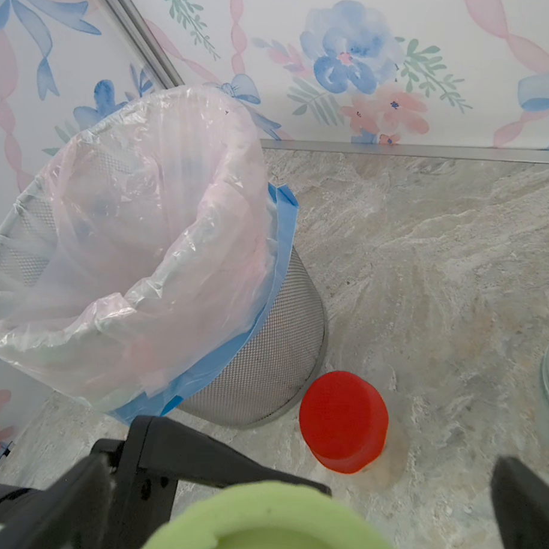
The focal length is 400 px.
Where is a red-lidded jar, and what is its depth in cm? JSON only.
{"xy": [344, 419], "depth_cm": 32.1}
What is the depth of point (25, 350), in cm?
26.8
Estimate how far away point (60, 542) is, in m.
0.077
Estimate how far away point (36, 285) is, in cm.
36.4
